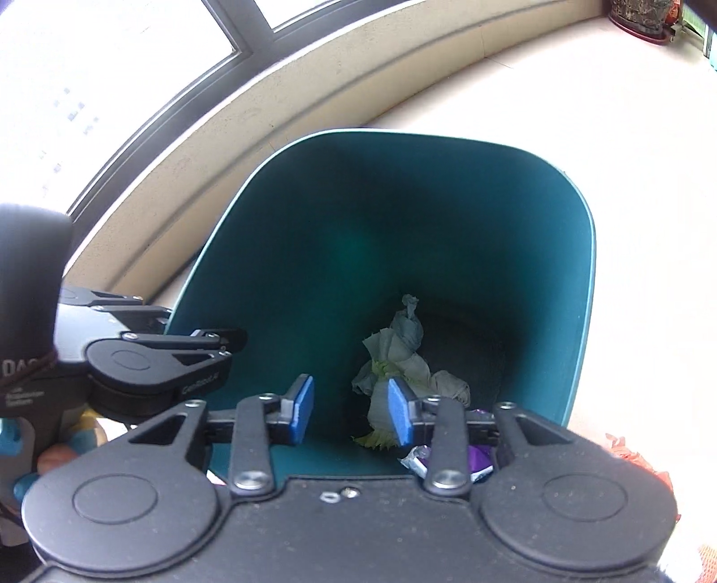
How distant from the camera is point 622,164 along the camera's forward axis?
17.98 inches

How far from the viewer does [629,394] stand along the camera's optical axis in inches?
13.77

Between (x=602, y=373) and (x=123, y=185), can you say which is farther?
(x=123, y=185)

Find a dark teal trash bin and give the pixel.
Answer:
[448,202]

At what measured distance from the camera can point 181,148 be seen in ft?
1.76

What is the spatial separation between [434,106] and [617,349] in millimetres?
643

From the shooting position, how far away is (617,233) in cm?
42.1

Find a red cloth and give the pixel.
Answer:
[628, 453]

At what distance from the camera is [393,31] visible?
0.56 metres

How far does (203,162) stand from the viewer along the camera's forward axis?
0.58 metres

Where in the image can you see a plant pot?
[641,17]

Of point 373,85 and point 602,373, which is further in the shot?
point 373,85

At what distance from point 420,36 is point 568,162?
1.492ft

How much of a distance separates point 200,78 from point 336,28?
30.5 centimetres

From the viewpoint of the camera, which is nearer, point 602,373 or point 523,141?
point 602,373

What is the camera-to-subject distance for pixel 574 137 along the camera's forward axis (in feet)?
1.70

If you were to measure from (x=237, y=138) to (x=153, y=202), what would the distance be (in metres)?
0.22

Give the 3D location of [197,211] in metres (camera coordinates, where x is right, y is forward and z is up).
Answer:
(-0.328, 0.645, 0.229)

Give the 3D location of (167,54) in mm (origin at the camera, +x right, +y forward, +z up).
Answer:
(-384, 469, 554)

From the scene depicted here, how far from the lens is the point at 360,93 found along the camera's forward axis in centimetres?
63.6
